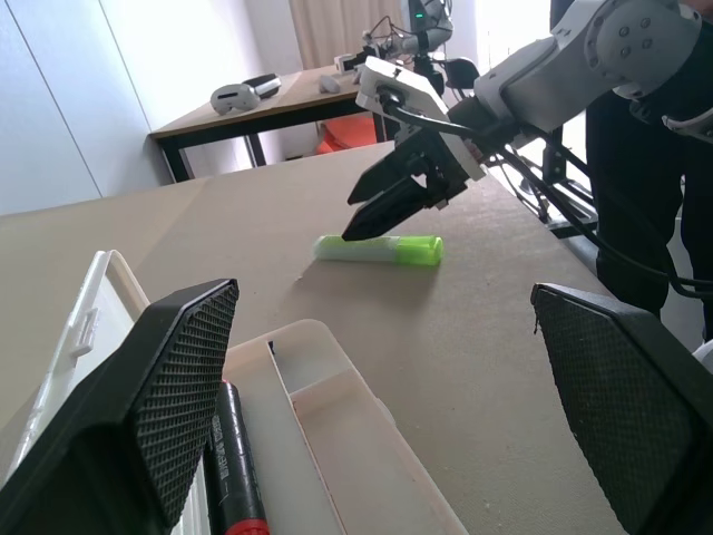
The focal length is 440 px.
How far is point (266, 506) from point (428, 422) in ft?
0.274

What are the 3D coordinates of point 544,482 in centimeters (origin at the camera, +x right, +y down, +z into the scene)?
(7.8, 8.9, 18.0)

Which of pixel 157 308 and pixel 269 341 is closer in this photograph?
pixel 157 308

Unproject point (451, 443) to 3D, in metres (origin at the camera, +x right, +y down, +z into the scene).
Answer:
(0.044, 0.082, 0.203)

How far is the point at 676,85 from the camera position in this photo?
0.865ft

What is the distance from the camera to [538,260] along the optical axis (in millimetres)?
338

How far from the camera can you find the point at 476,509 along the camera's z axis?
17.4 cm

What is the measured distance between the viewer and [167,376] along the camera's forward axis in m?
0.067

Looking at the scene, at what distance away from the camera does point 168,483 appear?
6.7 centimetres

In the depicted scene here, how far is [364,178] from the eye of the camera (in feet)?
1.171

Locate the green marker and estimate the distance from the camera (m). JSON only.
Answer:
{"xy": [380, 249], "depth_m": 0.372}

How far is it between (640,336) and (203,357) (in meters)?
0.075

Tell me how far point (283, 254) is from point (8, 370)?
0.239m

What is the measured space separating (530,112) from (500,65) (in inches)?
1.63

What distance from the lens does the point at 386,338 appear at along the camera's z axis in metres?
0.286

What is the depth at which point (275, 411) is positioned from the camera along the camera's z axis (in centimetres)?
23.0

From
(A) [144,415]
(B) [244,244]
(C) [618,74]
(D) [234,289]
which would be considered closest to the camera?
(A) [144,415]

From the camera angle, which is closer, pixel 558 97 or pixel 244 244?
pixel 558 97
